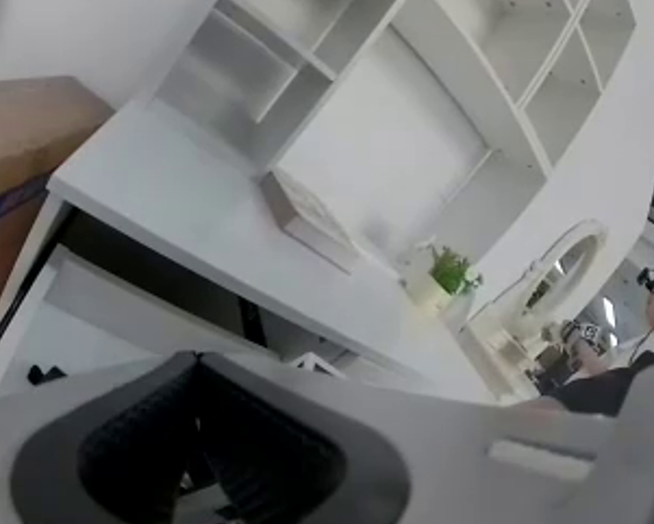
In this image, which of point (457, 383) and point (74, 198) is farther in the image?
point (457, 383)

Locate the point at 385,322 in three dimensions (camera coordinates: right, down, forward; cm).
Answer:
(10.2, 10.5, 60.2)

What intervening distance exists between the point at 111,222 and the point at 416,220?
3.613 ft

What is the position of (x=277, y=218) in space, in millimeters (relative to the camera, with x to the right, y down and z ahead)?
(-81, -72, 546)

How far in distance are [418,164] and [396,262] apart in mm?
347

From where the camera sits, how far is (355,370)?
1.557ft

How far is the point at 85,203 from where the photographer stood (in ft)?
0.688

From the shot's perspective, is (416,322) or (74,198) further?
(416,322)

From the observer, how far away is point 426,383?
59.1 centimetres

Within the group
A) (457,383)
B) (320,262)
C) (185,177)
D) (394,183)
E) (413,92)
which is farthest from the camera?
(394,183)

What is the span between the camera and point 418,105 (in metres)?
0.950

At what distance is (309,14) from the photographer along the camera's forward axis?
0.692 m

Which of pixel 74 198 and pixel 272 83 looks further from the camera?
pixel 272 83

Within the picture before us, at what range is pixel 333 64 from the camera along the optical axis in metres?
0.619

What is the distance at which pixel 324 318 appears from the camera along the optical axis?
0.410 m

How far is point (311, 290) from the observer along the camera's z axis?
1.465ft

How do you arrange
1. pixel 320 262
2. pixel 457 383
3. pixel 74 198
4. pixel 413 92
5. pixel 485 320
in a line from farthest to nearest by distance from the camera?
pixel 485 320 → pixel 413 92 → pixel 457 383 → pixel 320 262 → pixel 74 198

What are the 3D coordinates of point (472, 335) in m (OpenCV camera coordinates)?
(0.686, 0.350, 1.621)

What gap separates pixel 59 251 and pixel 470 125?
1.181 m

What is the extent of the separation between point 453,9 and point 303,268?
0.888m

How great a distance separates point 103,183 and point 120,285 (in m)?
0.144

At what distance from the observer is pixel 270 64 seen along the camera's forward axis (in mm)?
731

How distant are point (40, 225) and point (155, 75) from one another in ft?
1.237
